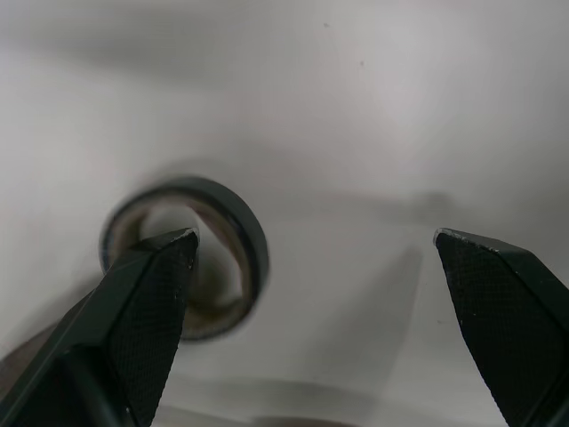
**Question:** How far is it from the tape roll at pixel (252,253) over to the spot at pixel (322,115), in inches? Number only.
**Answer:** 2

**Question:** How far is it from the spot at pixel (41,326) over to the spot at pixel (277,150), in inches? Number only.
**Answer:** 4

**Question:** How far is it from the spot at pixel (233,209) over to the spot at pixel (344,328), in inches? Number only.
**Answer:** 2

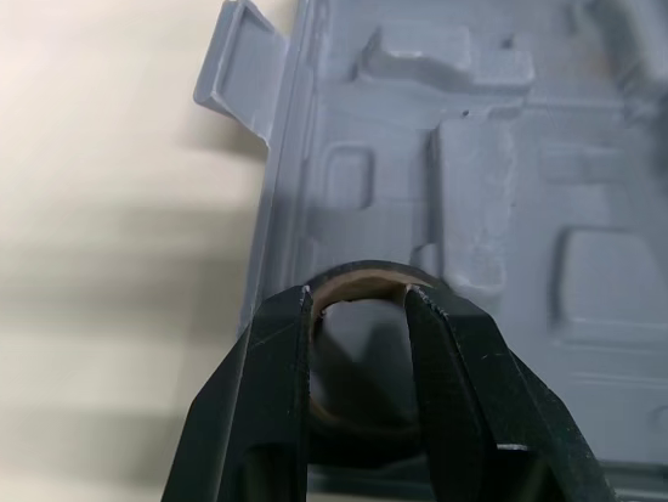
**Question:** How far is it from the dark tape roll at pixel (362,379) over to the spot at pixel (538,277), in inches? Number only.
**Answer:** 2

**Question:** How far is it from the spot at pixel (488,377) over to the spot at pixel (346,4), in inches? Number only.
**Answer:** 6

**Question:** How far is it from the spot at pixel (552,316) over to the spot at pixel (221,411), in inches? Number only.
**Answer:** 3

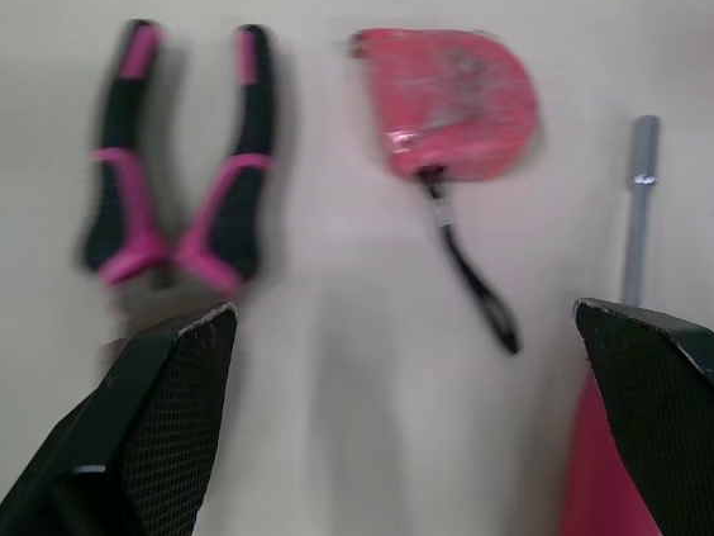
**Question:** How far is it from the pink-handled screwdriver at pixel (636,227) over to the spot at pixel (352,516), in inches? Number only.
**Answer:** 5

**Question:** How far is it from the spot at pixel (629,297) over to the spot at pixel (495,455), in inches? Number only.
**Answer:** 3

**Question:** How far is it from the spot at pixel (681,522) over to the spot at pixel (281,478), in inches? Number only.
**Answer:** 4

